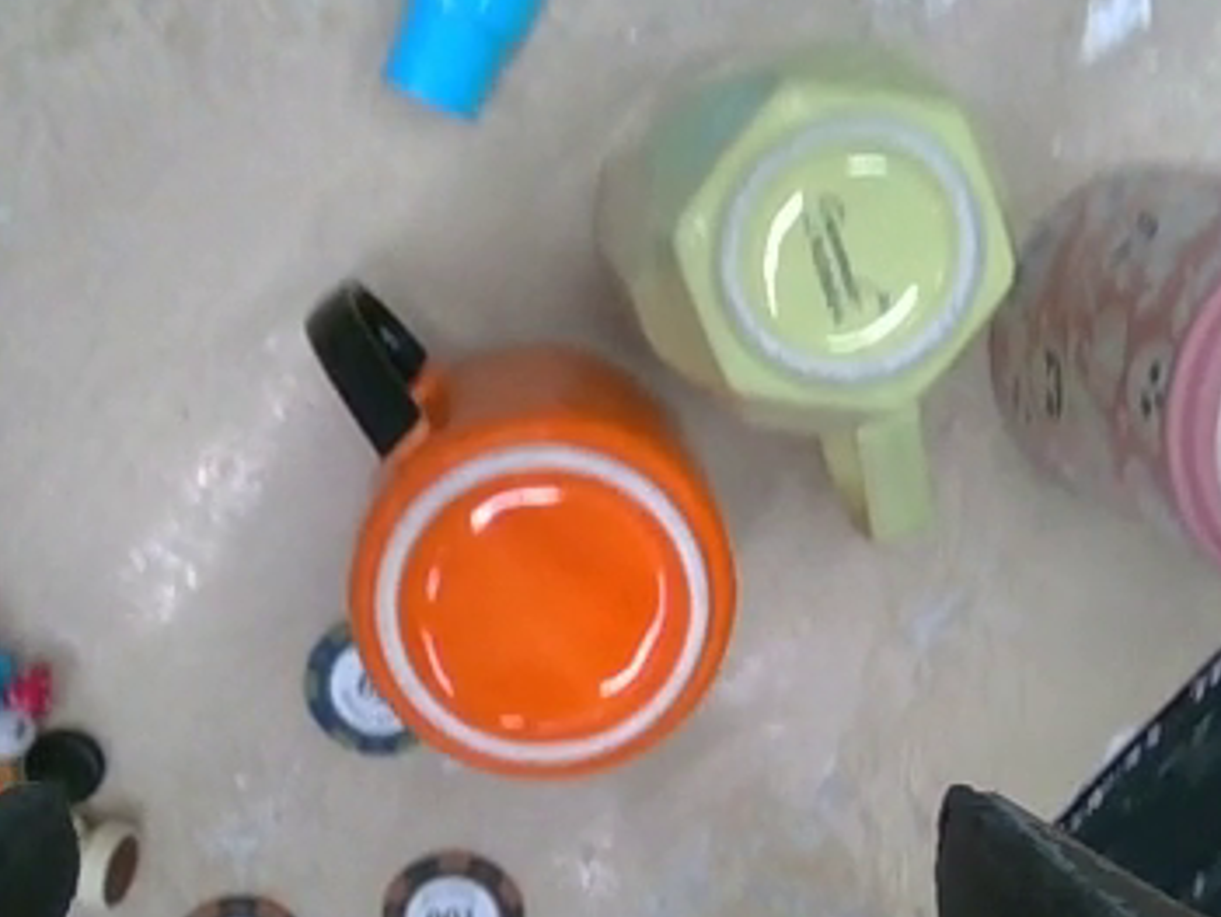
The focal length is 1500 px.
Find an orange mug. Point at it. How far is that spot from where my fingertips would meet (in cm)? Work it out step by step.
Where the fingertips would meet: at (503, 817), depth ≈ 14.8 cm
Orange mug: at (545, 566), depth ≈ 31.3 cm
Ahead = object depth − fingertip depth = 31.3 − 14.8 = 16.5 cm
Right of the fingertips ≈ 0.0 cm
Down from the fingertips ≈ -2.5 cm
Straight-line distance = √(ahead² + right² + down²) = √(16.5² + 0.0² + (-2.5)²) = 16.7 cm
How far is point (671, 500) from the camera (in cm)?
30.9
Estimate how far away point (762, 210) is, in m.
0.269
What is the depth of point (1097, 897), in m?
0.108
